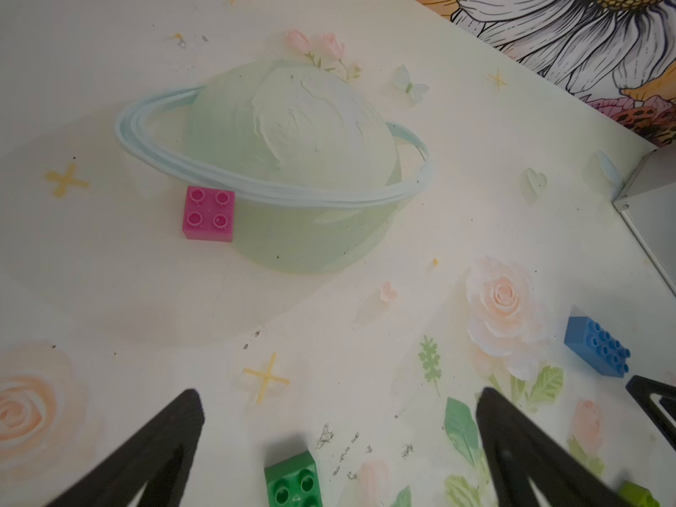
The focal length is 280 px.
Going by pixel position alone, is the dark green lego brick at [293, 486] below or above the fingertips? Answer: below
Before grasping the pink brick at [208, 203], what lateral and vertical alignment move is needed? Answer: 94 mm left; 22 mm up
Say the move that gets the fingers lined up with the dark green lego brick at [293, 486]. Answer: 30 mm left; 117 mm down
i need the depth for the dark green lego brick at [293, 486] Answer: 176 mm
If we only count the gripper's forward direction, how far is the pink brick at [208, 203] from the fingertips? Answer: 129 mm
